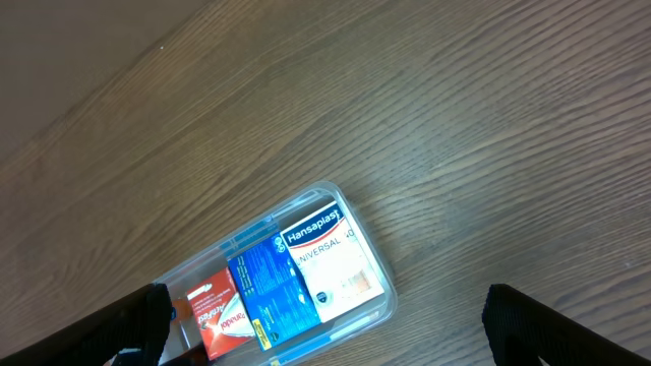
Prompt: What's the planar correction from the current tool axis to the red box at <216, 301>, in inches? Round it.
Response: left 5 inches, then down 9 inches

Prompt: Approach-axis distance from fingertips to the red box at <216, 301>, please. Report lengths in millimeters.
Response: 229 millimeters

